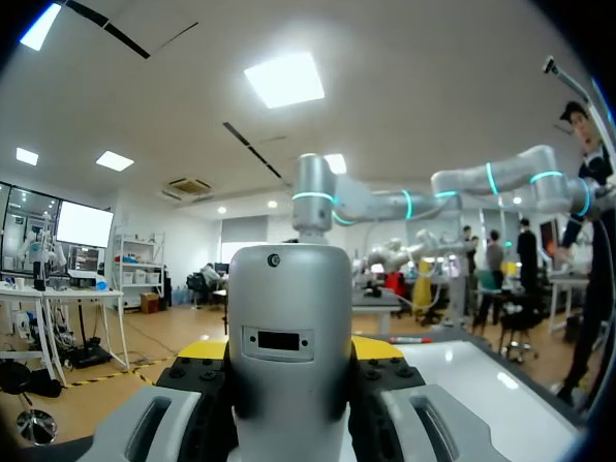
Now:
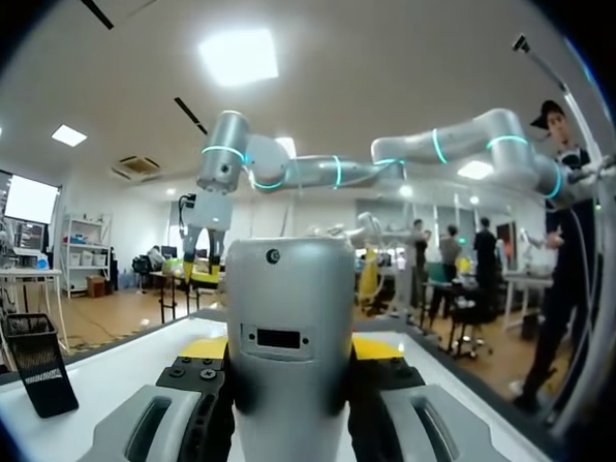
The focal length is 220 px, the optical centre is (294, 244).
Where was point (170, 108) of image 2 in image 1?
[218, 132]
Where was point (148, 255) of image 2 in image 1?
[202, 272]
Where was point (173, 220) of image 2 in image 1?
[224, 237]
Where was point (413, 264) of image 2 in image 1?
[466, 273]
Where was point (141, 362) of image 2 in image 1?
hidden
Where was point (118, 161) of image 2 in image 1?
[167, 184]
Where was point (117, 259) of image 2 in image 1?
[170, 277]
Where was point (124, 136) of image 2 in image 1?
[173, 160]
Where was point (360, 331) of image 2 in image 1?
[434, 341]
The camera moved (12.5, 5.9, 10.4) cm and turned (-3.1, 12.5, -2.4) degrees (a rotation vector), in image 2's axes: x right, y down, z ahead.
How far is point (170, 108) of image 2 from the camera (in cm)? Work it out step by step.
Match in image 1: (218, 132)
Lens distortion: too large to triangulate
Depth by eye ≈ 192.1 cm
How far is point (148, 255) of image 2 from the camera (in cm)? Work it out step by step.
Match in image 1: (202, 272)
Lens distortion: too large to triangulate
Depth by eye ≈ 421.8 cm
